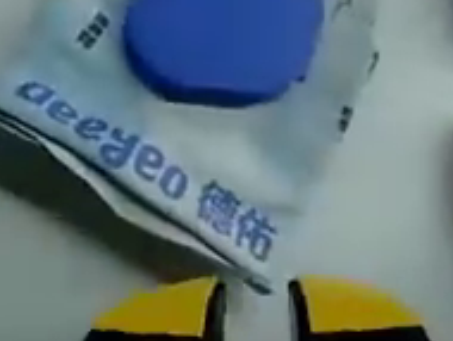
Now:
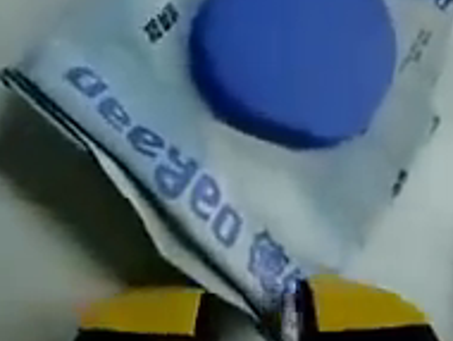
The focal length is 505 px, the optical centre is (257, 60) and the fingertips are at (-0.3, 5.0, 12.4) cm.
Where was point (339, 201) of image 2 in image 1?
[285, 144]
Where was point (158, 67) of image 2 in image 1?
[97, 67]
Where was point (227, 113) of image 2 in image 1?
[166, 91]
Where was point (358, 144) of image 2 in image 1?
[298, 91]
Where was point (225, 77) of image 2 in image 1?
[158, 62]
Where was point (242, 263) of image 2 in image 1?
[192, 211]
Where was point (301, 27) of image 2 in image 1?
[222, 2]
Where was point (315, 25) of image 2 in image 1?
out of view
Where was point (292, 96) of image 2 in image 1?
[223, 64]
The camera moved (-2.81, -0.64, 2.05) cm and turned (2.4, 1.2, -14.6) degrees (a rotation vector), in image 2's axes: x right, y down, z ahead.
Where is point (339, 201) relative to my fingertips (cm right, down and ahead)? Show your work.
Match in image 1: (285, 144)
Lens distortion: small
Corrected for the turn = (285, 144) rotated by (-2.4, -1.2, 14.6) degrees = (250, 169)
Shift in x = 250 - 339 = -89 px
Pixels from centre = 250 - 257 = -7 px
Depth = (focal length · move right - pixels from centre · move ahead) / shift = (505 · (-2.81) - (-7) · 2.05) / (-89) = (-1419.05 - (-14.35)) / (-89) = -1404.7 / (-89) = 15.8 cm
Right of the camera ≈ 2.7 cm
Down from the camera ≈ 4.6 cm
Offset = (right, down, depth) - fingertips = (2.7, 4.6, 15.8) - (-0.3, 5.0, 12.4) = (3.0, -0.4, 3.4) cm
Between the fingers? no
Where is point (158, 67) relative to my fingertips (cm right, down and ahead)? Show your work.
Match in image 1: (97, 67)
Lens distortion: too large to triangulate
Estimated depth ≈ 13.4 cm
Right of the camera = (x - centre x) · depth / focal length = (158 - 257) · 13.4 / 505 = -2.6 cm
Down from the camera = (y - centre y) · depth / focal length = (67 - 60) · 13.4 / 505 = 0.2 cm
Offset = (right, down, depth) - fingertips = (-2.6, 0.2, 13.4) - (-0.3, 5.0, 12.4) = (-2.3, -4.8, 1.0) cm
Between the fingers? no
